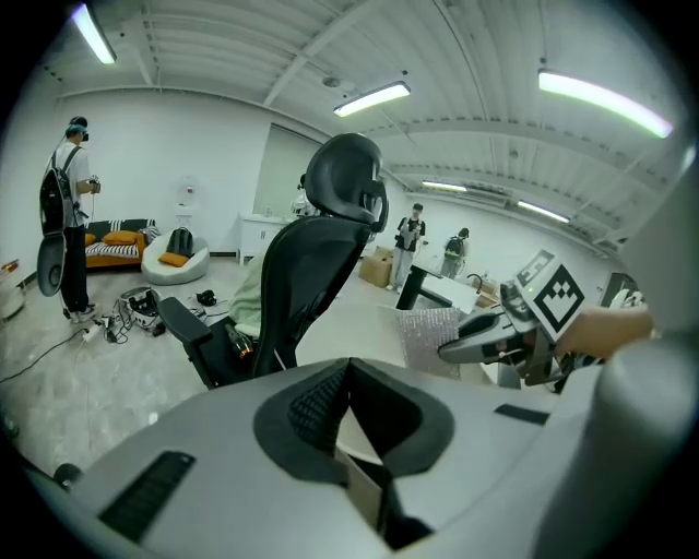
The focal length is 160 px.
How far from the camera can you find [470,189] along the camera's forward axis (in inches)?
127.79

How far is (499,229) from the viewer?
10.956 ft

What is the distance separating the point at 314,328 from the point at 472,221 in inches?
206.61

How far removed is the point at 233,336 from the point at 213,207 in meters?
2.647

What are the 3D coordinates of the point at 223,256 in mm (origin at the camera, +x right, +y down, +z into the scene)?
(-2220, -387, 2506)

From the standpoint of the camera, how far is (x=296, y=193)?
3.075 metres

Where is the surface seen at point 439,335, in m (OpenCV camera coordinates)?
(0.123, 0.078, 0.199)

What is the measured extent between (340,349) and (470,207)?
5.327m

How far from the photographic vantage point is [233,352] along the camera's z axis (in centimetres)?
54.4

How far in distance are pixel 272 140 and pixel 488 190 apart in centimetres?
485.6

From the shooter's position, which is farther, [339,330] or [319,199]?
[339,330]

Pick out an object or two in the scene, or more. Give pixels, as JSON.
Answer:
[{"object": "black office chair", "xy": [317, 251]}]

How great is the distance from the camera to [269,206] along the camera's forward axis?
2807 mm

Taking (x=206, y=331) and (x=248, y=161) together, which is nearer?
(x=206, y=331)

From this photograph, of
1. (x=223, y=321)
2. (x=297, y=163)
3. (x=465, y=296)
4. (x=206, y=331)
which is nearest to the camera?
(x=206, y=331)

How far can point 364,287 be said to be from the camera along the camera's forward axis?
283.4cm

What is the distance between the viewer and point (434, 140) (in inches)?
87.45

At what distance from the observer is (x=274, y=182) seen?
2.681m
